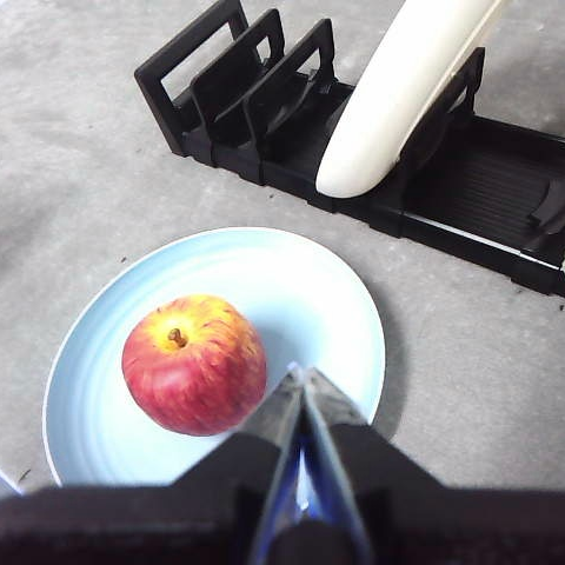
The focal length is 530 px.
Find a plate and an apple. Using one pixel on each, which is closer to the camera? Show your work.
Plate: pixel (306, 306), depth ~ 33.8 cm
Apple: pixel (194, 364), depth ~ 24.7 cm
Depths: 24.7 < 33.8
Answer: apple
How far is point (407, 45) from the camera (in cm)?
22.2
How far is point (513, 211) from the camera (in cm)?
35.0
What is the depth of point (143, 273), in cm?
35.9
